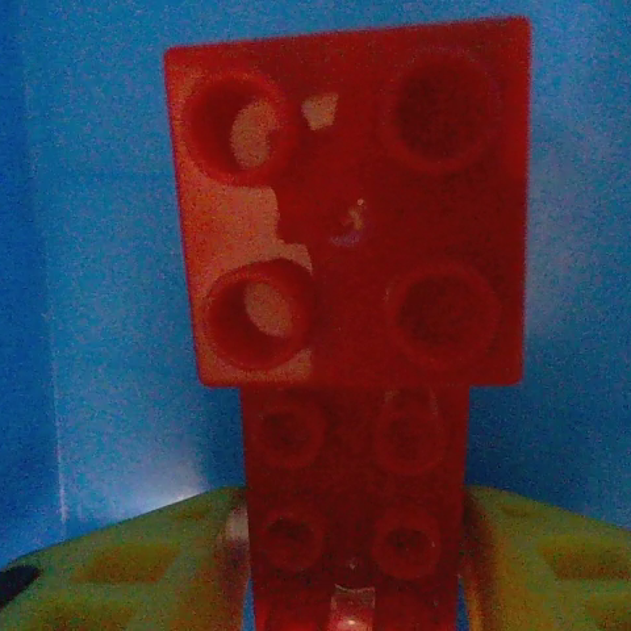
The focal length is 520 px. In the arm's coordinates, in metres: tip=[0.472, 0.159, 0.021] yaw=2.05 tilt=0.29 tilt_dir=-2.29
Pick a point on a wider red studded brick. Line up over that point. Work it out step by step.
Wider red studded brick: pixel (350, 212)
Spot straight below the gripper: (352, 511)
Gap right in the picture ≈ 0.003 m
Gap up in the picture ≈ 0.052 m
Picture right, in the arm's axes = (cos(yaw), sin(yaw)) = (cos(2.05), sin(2.05)) = (-0.461, 0.887)
Picture up, in the arm's axes = (-sin(yaw), cos(yaw)) = (-0.887, -0.461)
Move = gap right · picture right + gap up · picture up = 0.003 · (-0.461, 0.887) + 0.052 · (-0.887, -0.461) = (-0.048, -0.021) m
Target = tip + move = (0.472, 0.159) + (-0.048, -0.021) = (0.424, 0.138) m
Distance to move = √((-0.048)² + (-0.021)²) = 0.052 m
Lined up to begin with (within 0.02 m)? 0.052 ≥ 0.02, so no
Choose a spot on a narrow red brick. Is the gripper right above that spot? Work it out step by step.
Narrow red brick: pixel (356, 500)
Spot straight below the gripper: (352, 511)
Gap right in the picture ≈ 0.002 m
Gap up in the picture ≈ 0.013 m
Picture right, in the arm's axes = (cos(yaw), sin(yaw)) = (cos(2.05), sin(2.05)) = (-0.461, 0.887)
Picture up, in the arm's axes = (-sin(yaw), cos(yaw)) = (-0.887, -0.461)
Move = gap right · picture right + gap up · picture up = 0.002 · (-0.461, 0.887) + 0.013 · (-0.887, -0.461) = (-0.012, -0.004) m
Target = tip + move = (0.472, 0.159) + (-0.012, -0.004) = (0.460, 0.155) m
Distance to move = √((-0.012)² + (-0.004)²) = 0.013 m
Lined up (within 0.02 m)? 0.013 < 0.02, so yes
